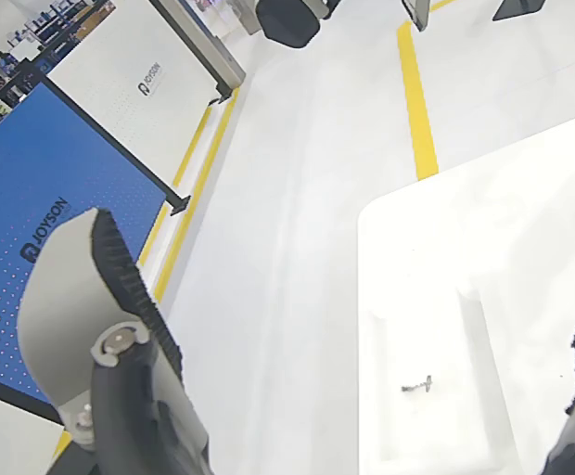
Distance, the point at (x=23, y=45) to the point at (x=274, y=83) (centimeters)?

332.0 centimeters.

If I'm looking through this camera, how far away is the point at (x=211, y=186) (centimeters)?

309.1 centimeters.

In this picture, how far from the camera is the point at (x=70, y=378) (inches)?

3.7 inches.

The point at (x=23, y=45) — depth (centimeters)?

520.7 centimeters.

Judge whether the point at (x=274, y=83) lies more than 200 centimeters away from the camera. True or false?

True.

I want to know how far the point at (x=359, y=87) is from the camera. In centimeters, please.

273.0 centimeters.

